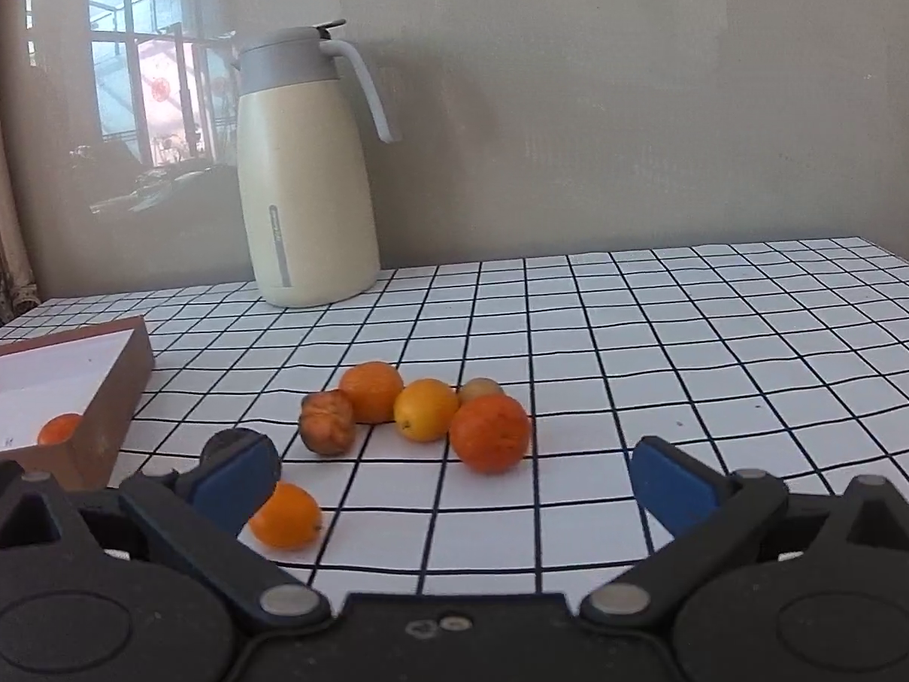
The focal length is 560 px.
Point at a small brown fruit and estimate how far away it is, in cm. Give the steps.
Position in the image: (326, 413)
Edge pixels: (324, 391), (328, 456)
Apparent size = √((328 − 324)² + (456 − 391)²) = 65 px
Real size ≈ 3.5 cm
Depth = focal length × real size ÷ apparent size = 560 × 3.5 ÷ 65 = 30.2 cm
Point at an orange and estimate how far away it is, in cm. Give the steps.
Position in the image: (489, 429)
Edge pixels: (455, 453), (527, 415)
Apparent size = √((527 − 455)² + (453 − 415)²) = 81 px
Real size ≈ 3.9 cm
Depth = focal length × real size ÷ apparent size = 560 × 3.9 ÷ 81 = 27.0 cm
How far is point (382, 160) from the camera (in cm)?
62.0
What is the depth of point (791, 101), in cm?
54.0
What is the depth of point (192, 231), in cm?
67.5
